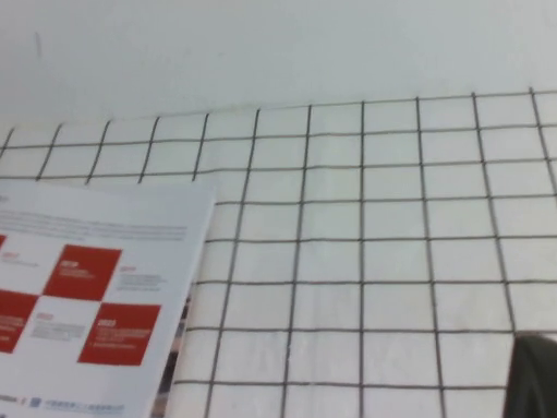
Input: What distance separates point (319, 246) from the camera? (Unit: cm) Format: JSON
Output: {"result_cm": 49.3}
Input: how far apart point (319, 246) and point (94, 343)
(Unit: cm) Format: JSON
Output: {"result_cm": 17.3}
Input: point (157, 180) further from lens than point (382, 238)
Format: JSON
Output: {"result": true}
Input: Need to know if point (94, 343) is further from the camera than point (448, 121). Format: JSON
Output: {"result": false}
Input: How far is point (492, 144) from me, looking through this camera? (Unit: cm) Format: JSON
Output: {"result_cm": 53.7}
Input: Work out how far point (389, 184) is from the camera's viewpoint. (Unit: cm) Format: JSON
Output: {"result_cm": 52.5}
